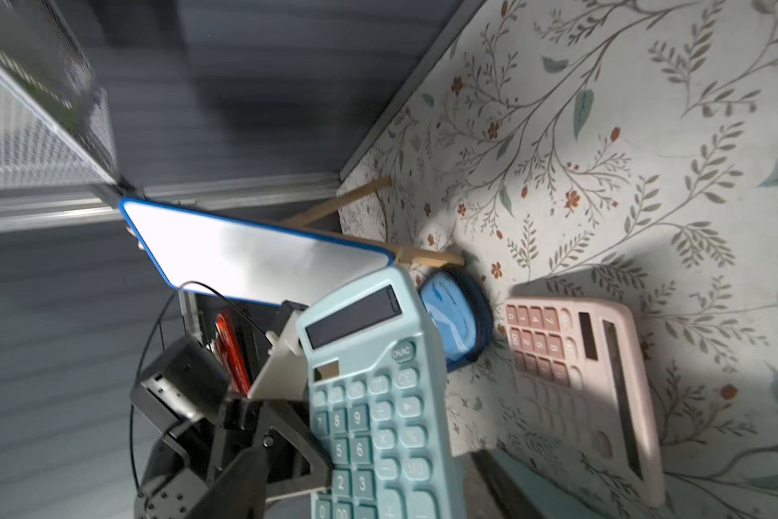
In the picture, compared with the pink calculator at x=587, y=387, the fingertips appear lower.
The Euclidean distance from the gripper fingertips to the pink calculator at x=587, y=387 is 9.2 in.
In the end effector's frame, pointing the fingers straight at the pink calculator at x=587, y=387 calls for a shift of 6.6 in right and 3.9 in down.
